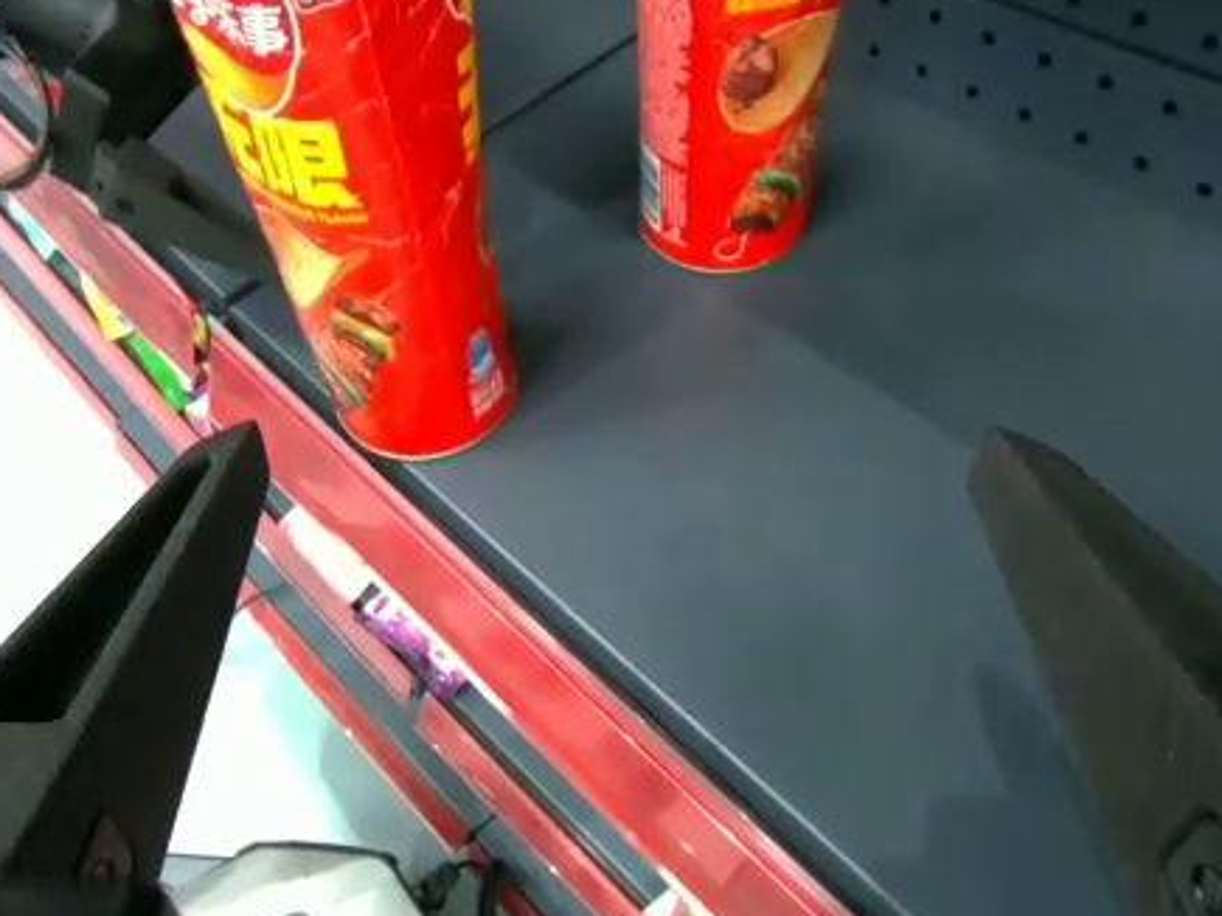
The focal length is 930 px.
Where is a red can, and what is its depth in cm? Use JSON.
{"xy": [737, 35], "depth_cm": 27.5}
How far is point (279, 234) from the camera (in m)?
0.248
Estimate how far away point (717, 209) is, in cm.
33.4
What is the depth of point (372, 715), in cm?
112.1
